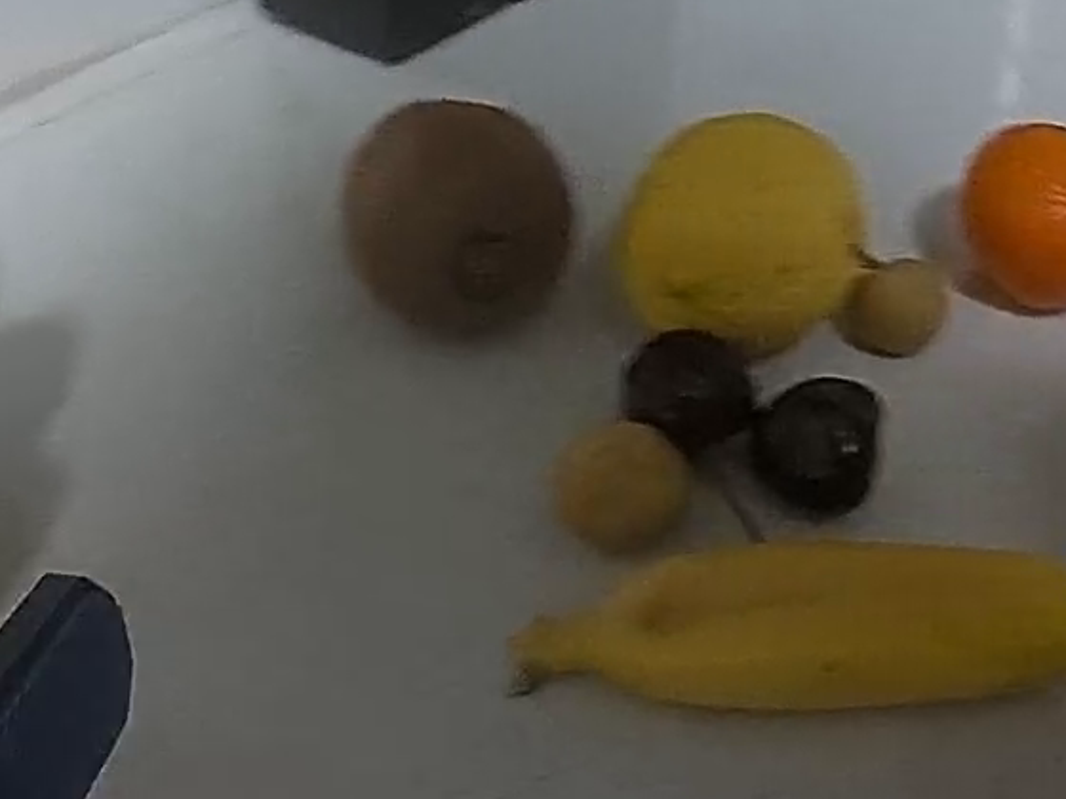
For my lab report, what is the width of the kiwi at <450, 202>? Around 5.4 centimeters.
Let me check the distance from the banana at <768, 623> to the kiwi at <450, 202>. Around 12.0 centimeters.
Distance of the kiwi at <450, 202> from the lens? Around 26.1 centimeters.
